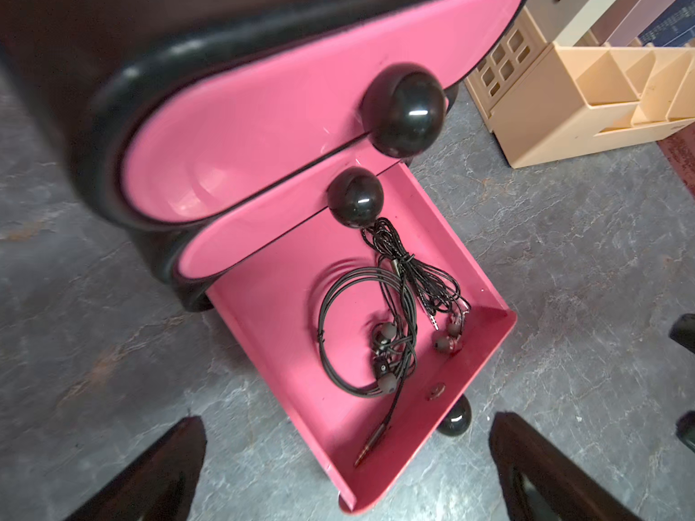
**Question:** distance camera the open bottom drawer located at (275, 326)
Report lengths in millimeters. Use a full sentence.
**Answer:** The open bottom drawer located at (275, 326) is at a depth of 211 millimetres.

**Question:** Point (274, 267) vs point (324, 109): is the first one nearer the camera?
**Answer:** no

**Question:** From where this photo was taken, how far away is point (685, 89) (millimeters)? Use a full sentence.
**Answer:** The estimated depth of point (685, 89) from the camera is 388 millimetres.

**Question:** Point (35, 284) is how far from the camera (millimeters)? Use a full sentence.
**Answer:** Point (35, 284) has a depth from the camera of 193 millimetres.

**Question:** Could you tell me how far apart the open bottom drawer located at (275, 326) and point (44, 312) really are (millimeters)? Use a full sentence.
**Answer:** From the open bottom drawer located at (275, 326) to point (44, 312) it is 140 millimetres.

